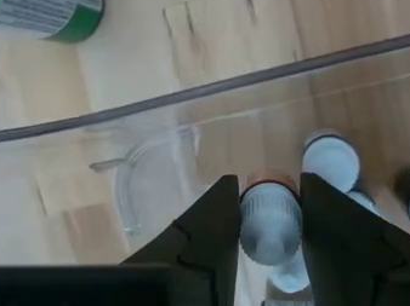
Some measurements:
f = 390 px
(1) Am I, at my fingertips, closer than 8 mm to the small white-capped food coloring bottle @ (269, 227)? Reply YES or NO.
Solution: NO
